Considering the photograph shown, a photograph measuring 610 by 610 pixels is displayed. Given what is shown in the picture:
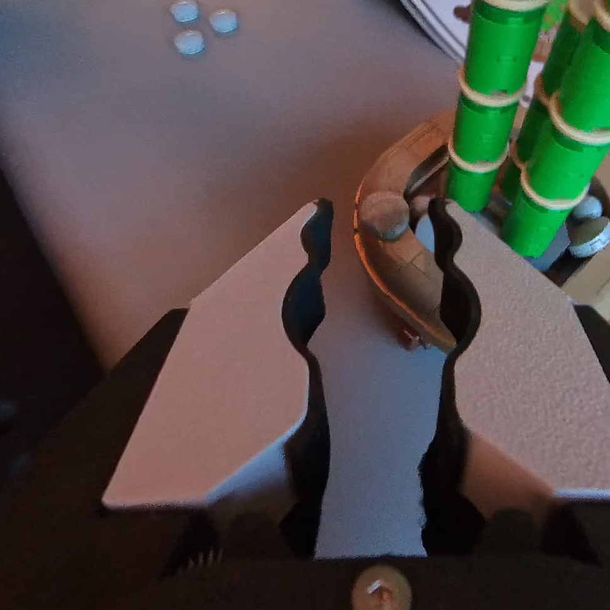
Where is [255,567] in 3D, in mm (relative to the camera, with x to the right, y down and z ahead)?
(-4, 27, 58)

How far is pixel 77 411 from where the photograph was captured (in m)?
0.083

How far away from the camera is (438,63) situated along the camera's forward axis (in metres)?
0.257

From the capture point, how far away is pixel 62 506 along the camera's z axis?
72 millimetres

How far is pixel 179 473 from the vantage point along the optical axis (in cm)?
7.3

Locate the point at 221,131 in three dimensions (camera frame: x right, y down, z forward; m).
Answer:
(-0.039, -0.089, 0.255)

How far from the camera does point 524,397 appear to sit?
2.88 inches

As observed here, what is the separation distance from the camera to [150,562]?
2.54 inches

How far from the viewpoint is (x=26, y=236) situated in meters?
0.232

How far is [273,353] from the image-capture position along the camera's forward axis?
0.286 feet

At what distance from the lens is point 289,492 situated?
77 millimetres
